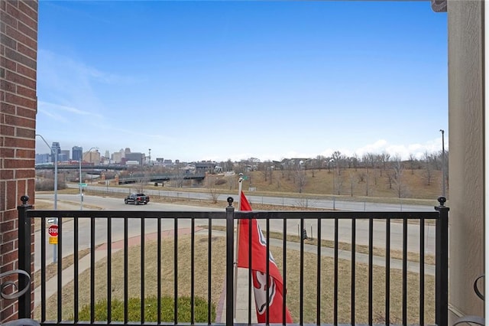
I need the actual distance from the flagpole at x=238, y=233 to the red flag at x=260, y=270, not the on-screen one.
It comes to 0.32 m.
